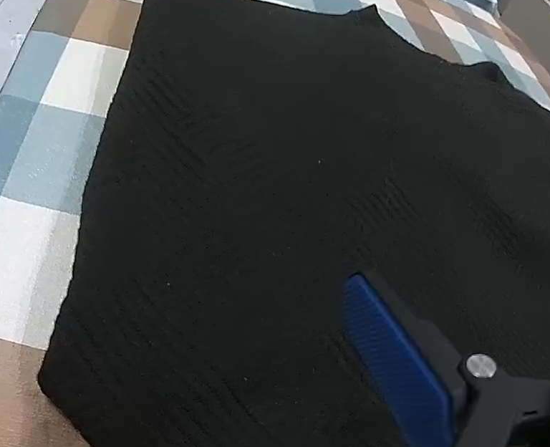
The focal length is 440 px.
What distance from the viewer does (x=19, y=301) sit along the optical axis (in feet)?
0.55

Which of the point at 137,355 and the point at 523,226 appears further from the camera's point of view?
the point at 523,226

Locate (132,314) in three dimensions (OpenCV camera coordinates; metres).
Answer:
(-0.053, 0.036, 0.161)

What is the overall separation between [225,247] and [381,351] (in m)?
0.11

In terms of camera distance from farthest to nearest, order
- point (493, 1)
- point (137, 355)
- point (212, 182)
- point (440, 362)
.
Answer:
point (493, 1) > point (212, 182) > point (137, 355) > point (440, 362)

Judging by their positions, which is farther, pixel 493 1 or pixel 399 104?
pixel 493 1

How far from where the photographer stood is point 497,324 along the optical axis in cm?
24.3

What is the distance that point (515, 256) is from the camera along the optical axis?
28.4 cm

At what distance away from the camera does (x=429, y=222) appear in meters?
0.27

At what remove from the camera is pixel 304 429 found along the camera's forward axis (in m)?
0.17

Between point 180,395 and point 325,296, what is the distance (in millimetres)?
82

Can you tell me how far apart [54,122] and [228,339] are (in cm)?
15.9

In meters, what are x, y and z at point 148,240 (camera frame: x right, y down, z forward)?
(-0.053, 0.008, 0.180)

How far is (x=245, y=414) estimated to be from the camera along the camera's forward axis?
0.16 metres

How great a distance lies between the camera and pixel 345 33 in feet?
1.19

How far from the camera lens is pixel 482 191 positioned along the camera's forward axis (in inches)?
12.12

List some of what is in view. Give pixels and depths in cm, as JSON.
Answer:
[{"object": "black knitted garment", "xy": [313, 195], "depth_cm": 23.7}]
